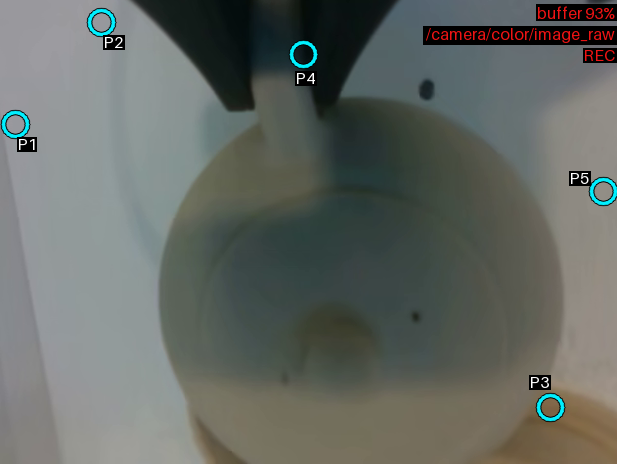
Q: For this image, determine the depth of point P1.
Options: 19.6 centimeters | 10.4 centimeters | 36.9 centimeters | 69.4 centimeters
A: 36.9 centimeters
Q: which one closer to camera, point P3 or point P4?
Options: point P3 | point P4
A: point P4
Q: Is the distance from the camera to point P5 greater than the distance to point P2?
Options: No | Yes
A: No
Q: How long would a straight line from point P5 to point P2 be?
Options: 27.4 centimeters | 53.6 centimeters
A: 27.4 centimeters
